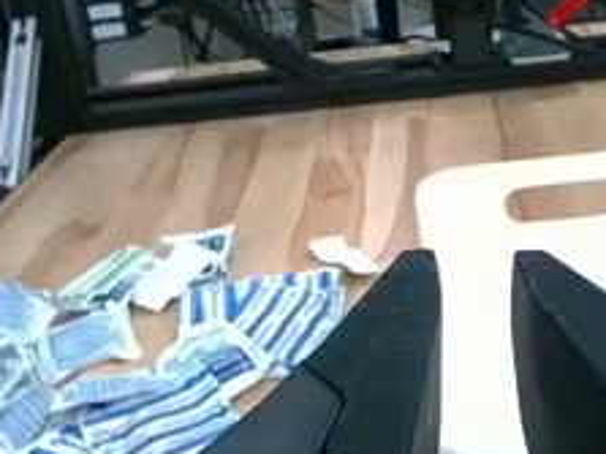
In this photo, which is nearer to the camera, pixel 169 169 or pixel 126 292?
pixel 126 292

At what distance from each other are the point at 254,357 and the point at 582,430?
0.357m

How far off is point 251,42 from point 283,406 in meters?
0.734

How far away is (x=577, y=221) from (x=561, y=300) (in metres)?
0.336

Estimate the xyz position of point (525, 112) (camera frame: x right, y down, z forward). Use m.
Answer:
(0.178, -0.091, 0.688)

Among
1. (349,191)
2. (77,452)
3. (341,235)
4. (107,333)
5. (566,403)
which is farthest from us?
(349,191)

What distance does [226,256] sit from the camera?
53.6cm

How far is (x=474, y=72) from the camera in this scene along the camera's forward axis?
0.745m

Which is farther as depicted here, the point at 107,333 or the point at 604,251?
the point at 107,333

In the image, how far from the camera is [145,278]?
0.520 m

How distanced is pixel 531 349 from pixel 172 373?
35.3cm

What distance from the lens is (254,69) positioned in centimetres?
82.2

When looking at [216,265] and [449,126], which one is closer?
[216,265]

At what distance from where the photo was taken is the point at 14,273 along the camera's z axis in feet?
1.874

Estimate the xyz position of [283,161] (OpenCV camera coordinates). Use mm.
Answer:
(-13, -50, 673)

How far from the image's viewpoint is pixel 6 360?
1.504ft

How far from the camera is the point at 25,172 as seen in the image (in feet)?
2.430

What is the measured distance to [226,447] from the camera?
0.065 metres

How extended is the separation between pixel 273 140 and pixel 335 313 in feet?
0.962

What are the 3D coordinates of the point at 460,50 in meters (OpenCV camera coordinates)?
(0.137, -0.153, 0.749)

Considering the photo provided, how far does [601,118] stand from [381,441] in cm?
63.4

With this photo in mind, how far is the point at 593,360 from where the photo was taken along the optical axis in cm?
7.6

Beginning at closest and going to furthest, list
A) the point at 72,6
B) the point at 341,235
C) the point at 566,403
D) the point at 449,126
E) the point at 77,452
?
the point at 566,403, the point at 77,452, the point at 341,235, the point at 449,126, the point at 72,6
